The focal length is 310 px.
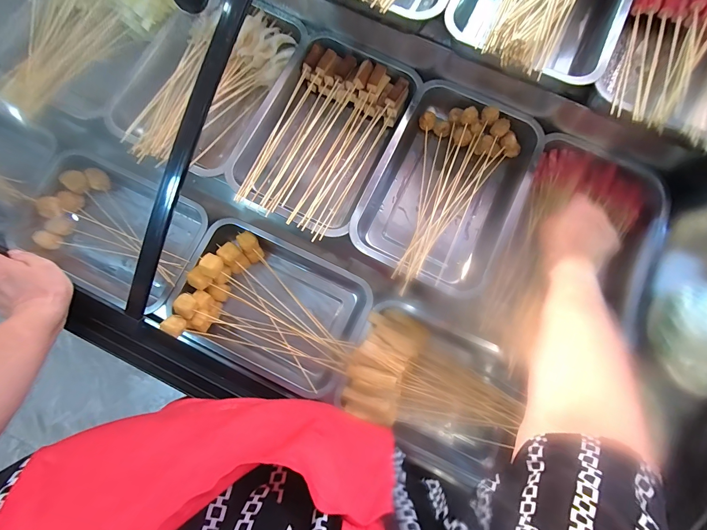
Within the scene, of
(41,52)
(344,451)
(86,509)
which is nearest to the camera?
(86,509)

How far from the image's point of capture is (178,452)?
0.212m

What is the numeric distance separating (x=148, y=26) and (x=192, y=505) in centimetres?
62.9

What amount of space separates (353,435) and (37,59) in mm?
665

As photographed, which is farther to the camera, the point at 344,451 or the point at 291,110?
the point at 291,110

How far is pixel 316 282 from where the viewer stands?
1.941 ft

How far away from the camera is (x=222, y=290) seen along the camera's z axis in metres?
0.559

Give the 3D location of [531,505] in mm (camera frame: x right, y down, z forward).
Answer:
(120, 163, 211)

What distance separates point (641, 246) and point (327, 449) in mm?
534

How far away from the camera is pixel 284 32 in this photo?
1.666ft

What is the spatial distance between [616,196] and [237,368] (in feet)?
2.251

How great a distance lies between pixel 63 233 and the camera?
573 mm

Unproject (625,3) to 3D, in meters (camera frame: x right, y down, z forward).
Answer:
(0.339, -0.327, 0.390)

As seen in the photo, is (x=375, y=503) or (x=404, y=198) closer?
(x=375, y=503)

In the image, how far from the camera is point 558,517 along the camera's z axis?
19.3 cm

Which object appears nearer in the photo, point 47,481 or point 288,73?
point 47,481

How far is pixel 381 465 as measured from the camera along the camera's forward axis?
0.243 m

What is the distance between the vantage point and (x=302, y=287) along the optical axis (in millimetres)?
590

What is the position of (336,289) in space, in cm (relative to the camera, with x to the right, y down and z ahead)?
(-3.2, 4.5, 58.6)

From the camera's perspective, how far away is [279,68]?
496 mm

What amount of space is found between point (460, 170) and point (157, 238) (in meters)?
0.430

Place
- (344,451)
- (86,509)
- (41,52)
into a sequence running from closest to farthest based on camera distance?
1. (86,509)
2. (344,451)
3. (41,52)

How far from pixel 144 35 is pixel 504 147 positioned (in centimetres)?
59.1
